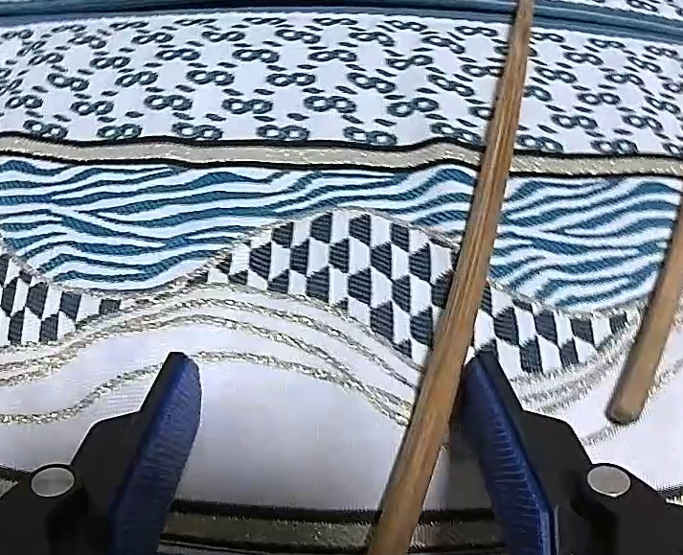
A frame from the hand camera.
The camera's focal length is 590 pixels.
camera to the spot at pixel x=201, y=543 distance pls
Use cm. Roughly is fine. 11
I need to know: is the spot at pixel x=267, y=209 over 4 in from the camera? yes
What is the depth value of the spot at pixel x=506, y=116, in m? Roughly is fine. 0.16
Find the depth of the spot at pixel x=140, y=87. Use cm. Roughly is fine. 17
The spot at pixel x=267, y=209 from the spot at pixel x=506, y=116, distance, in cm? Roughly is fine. 7
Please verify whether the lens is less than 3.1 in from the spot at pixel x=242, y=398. no
